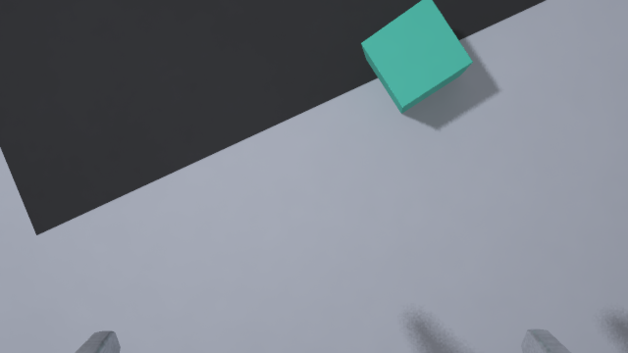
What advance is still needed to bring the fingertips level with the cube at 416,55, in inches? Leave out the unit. 5.0
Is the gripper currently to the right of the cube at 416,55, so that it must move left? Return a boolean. false
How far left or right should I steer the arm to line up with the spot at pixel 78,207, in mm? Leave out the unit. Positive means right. -172
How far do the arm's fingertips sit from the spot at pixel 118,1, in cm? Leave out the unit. 26.5
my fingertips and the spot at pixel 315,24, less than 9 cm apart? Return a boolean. false
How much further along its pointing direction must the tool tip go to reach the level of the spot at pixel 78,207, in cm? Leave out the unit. 17.1
